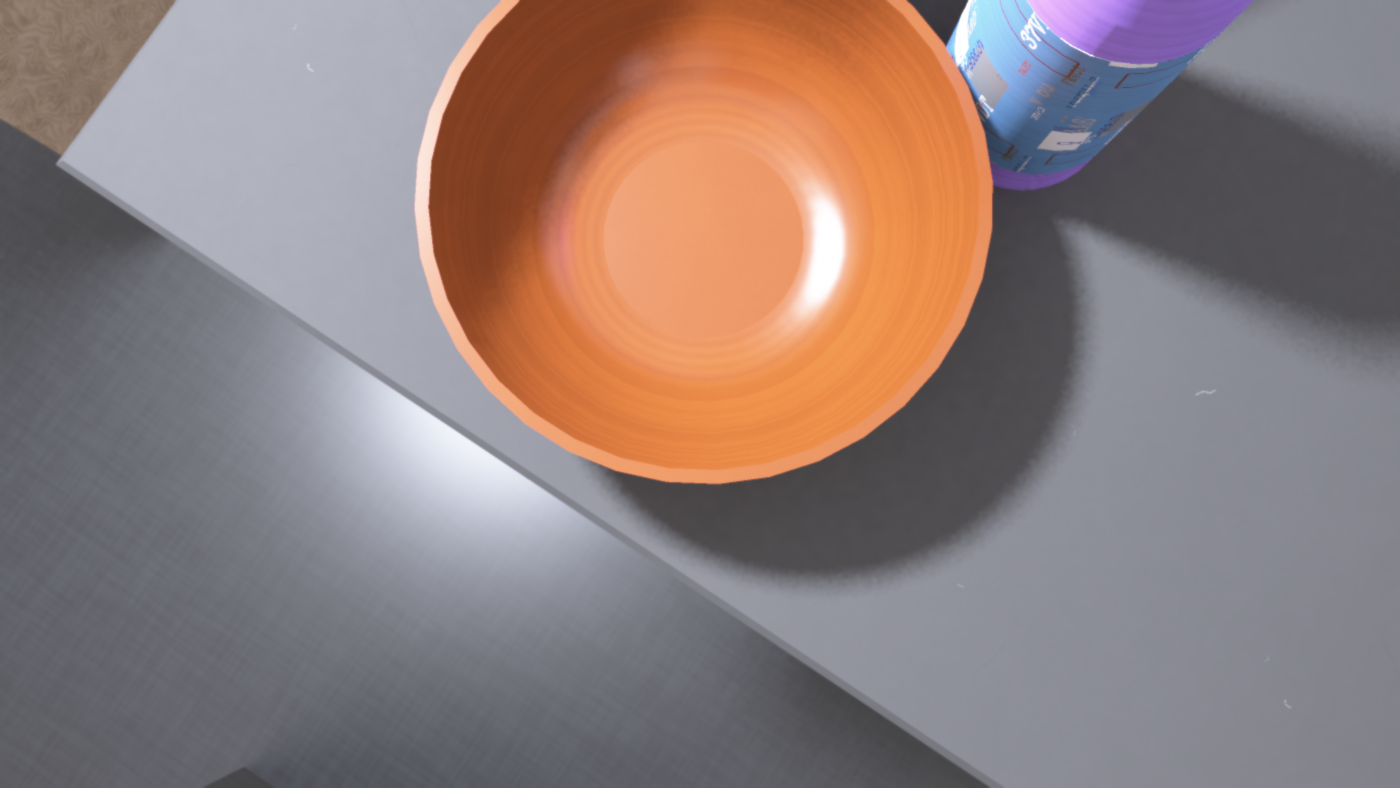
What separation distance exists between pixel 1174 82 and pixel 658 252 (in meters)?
0.14

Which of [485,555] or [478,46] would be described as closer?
[478,46]

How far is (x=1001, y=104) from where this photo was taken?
295mm

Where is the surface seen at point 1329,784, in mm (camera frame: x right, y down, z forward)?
(158, 98, 326)

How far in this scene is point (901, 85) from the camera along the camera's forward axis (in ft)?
1.03

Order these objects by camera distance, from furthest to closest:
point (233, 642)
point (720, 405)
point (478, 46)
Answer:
1. point (233, 642)
2. point (720, 405)
3. point (478, 46)

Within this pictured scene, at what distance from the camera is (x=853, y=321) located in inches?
12.81

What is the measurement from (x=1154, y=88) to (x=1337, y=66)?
0.355ft

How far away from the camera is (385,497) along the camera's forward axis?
3.530 feet

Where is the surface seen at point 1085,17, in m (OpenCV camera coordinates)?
(0.071, -0.070, 0.241)

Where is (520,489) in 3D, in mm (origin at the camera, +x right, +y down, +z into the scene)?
(-149, 79, 1077)

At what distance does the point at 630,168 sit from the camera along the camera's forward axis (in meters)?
0.34

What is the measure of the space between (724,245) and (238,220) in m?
0.13

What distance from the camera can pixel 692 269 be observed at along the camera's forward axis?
13.23 inches

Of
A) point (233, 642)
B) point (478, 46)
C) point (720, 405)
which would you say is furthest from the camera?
point (233, 642)

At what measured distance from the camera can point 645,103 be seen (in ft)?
1.11

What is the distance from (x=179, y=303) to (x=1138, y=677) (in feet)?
3.13

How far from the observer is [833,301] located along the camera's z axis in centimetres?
33.2

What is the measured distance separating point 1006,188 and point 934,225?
4.1cm

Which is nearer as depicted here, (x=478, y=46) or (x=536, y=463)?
(x=478, y=46)

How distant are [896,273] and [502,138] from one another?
4.04 inches

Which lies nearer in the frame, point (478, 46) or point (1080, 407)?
point (478, 46)

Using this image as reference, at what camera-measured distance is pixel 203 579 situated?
1.07m
